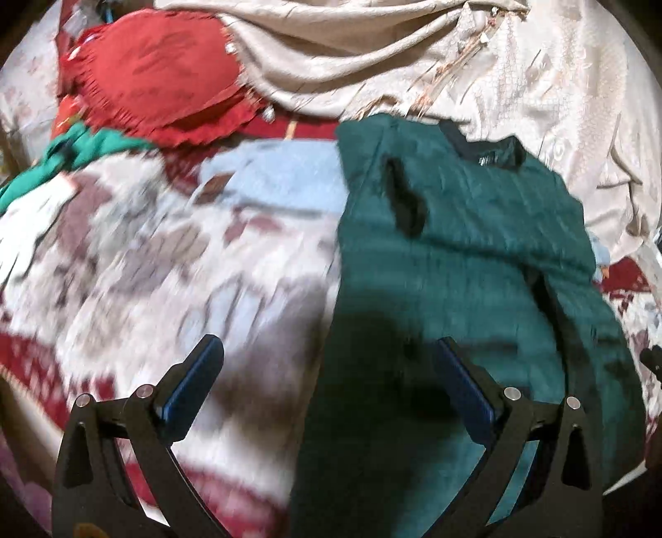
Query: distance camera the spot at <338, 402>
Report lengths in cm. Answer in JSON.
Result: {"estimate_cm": 14.5}
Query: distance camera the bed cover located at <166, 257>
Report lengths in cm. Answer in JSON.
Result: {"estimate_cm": 23.7}
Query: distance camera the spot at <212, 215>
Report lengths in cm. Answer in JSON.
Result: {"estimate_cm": 29.6}
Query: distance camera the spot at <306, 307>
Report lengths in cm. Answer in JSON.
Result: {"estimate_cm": 19.9}
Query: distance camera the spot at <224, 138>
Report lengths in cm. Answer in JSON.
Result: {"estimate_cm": 40.2}
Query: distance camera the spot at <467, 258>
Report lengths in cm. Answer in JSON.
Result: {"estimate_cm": 23.1}
